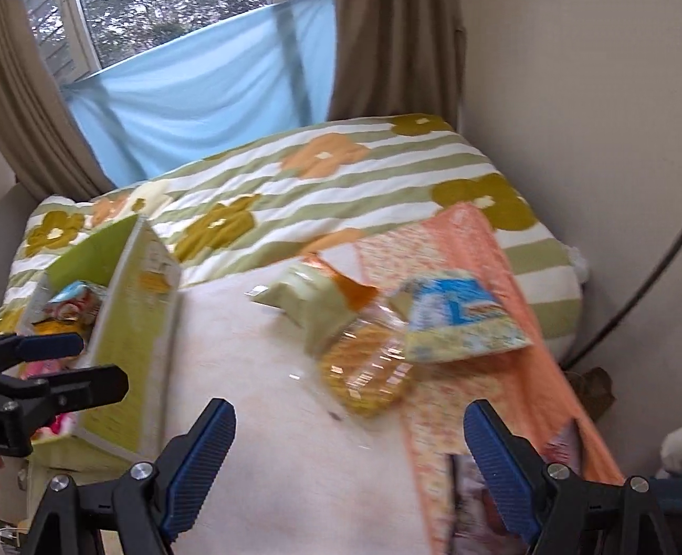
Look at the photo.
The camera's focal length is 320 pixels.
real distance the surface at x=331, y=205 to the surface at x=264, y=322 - 0.509 m
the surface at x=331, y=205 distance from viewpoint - 0.820 m
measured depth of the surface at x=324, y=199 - 0.845 m
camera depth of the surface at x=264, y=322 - 0.376 m
